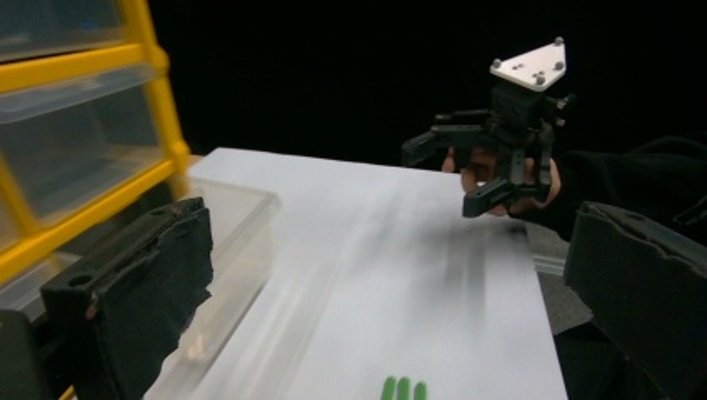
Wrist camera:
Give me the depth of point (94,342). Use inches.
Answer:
~2.2 inches
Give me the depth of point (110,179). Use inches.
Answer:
~10.5 inches
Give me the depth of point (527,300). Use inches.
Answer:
~13.3 inches
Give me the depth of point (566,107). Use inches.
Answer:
~12.3 inches
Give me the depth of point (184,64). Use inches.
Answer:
~31.3 inches
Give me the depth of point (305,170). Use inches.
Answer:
~22.6 inches
